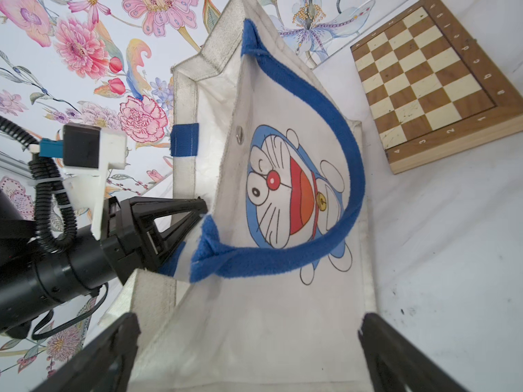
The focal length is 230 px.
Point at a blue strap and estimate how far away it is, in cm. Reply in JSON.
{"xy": [184, 131], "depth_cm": 27.9}
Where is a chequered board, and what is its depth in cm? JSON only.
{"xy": [423, 90], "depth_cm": 28.2}
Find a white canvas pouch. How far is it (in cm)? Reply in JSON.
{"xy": [291, 178], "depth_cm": 19.3}
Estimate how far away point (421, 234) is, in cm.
25.4
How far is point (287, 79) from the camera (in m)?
0.205
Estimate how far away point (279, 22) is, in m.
0.469
